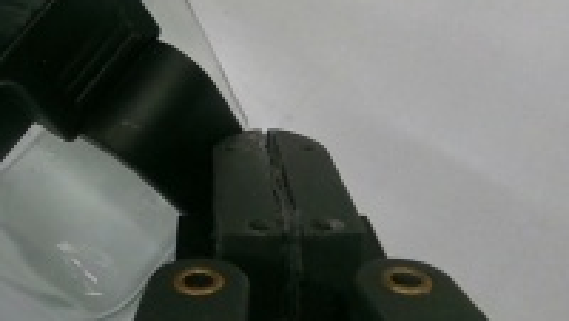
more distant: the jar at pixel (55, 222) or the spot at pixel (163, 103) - The jar at pixel (55, 222)
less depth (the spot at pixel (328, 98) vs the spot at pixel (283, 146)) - The spot at pixel (283, 146)
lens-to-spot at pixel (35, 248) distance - 17.0cm
